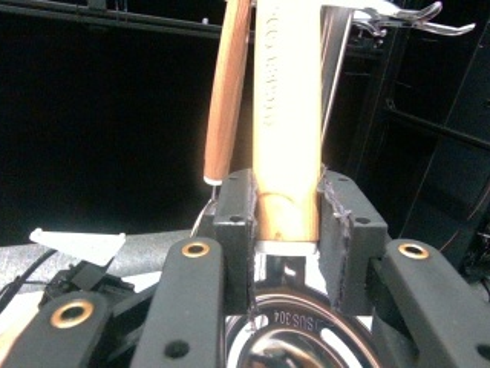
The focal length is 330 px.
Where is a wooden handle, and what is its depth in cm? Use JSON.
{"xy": [225, 92], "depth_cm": 20.0}
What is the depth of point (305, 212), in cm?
10.1
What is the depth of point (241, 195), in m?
0.090
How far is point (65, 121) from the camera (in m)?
1.074
